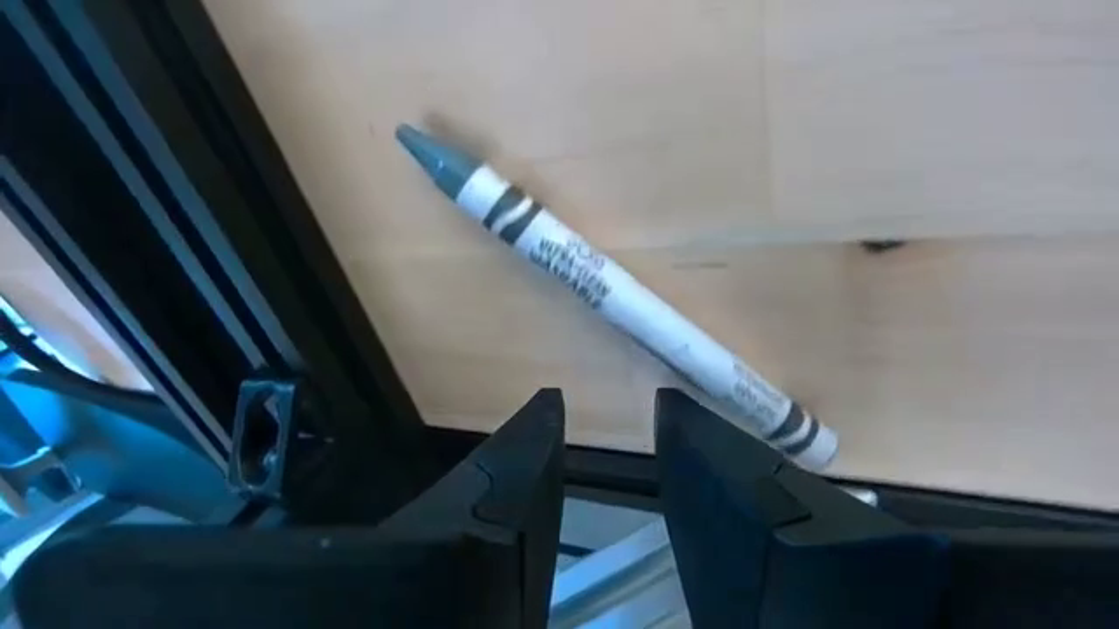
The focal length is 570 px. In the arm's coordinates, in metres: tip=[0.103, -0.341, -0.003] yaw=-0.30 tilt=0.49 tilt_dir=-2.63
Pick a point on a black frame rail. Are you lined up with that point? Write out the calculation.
Black frame rail: pixel (263, 262)
Where the gripper would land: (631, 375)
Offset right in the picture ≈ -0.082 m
Offset up in the picture ≈ 0.015 m
Picture right, in the arm's axes = (cos(yaw), sin(yaw)) = (cos(-0.30), sin(-0.30)) = (0.955, -0.296)
Picture up, in the arm's axes = (-sin(yaw), cos(yaw)) = (0.296, 0.955)
Move = offset right × picture right + offset up × picture up = -0.082 × (0.955, -0.296) + 0.015 × (0.296, 0.955) = (-0.074, 0.039) m
Target = tip + move = (0.103, -0.341) + (-0.074, 0.039) = (0.029, -0.302) m
Length of the move = √((-0.074)² + 0.039²) = 0.084 m
Lined up (within 0.02 m)? 0.084 ≥ 0.02, so no
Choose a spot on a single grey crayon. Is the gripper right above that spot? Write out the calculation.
Single grey crayon: pixel (611, 292)
Where the gripper would land: (631, 375)
Offset right in the picture ≈ -0.004 m
Offset up in the picture ≈ 0.023 m
Picture right, in the arm's axes = (cos(yaw), sin(yaw)) = (cos(-0.30), sin(-0.30)) = (0.955, -0.296)
Picture up, in the arm's axes = (-sin(yaw), cos(yaw)) = (0.296, 0.955)
Move = offset right × picture right + offset up × picture up = -0.004 × (0.955, -0.296) + 0.023 × (0.296, 0.955) = (0.003, 0.023) m
Target = tip + move = (0.103, -0.341) + (0.003, 0.023) = (0.106, -0.318) m
Length of the move = √(0.003² + 0.023²) = 0.023 m
Lined up (within 0.02 m)? 0.023 ≥ 0.02, so no
